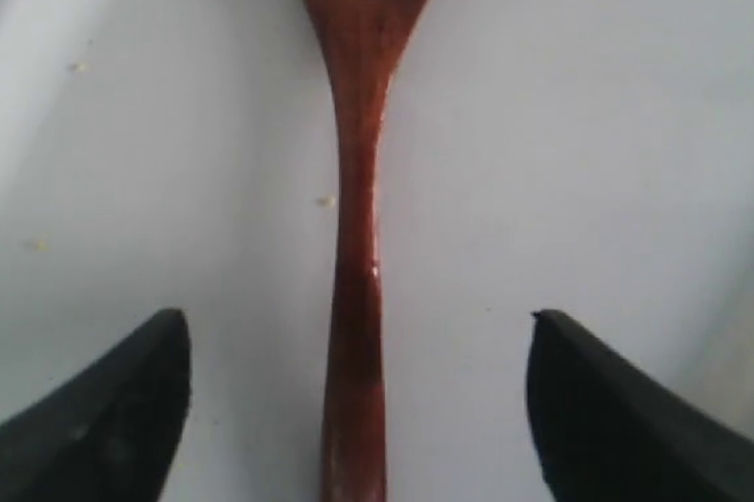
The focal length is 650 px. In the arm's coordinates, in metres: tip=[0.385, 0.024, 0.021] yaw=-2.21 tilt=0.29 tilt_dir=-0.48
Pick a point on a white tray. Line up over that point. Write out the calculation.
White tray: at (604, 93)
Where the gripper would land: (365, 324)
Offset right in the picture ≈ 0.052 m
Offset up in the picture ≈ 0.051 m
Picture right, in the arm's axes = (cos(yaw), sin(yaw)) = (cos(-2.21), sin(-2.21)) = (-0.597, -0.803)
Picture up, in the arm's axes = (-sin(yaw), cos(yaw)) = (0.803, -0.597)
Move = offset right × picture right + offset up × picture up = 0.052 × (-0.597, -0.803) + 0.051 × (0.803, -0.597) = (0.010, -0.072) m
New position = tip + move = (0.385, 0.024) + (0.010, -0.072) = (0.395, -0.048) m
Length of the move = √(0.010² + (-0.072)²) = 0.073 m
Lined up to begin with (within 0.02 m)? 0.073 ≥ 0.02, so no
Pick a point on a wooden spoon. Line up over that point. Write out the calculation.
Wooden spoon: at (357, 226)
Where the gripper would land: (365, 324)
Offset right in the picture ≈ -0.002 m
Offset up in the picture ≈ 0.021 m
Picture right, in the arm's axes = (cos(yaw), sin(yaw)) = (cos(-2.21), sin(-2.21)) = (-0.597, -0.803)
Picture up, in the arm's axes = (-sin(yaw), cos(yaw)) = (0.803, -0.597)
Move = offset right × picture right + offset up × picture up = -0.002 × (-0.597, -0.803) + 0.021 × (0.803, -0.597) = (0.018, -0.011) m
New position = tip + move = (0.385, 0.024) + (0.018, -0.011) = (0.403, 0.013) m
Length of the move = √(0.018² + (-0.011)²) = 0.021 m
Lined up to begin with (within 0.02 m)? 0.021 ≥ 0.02, so no
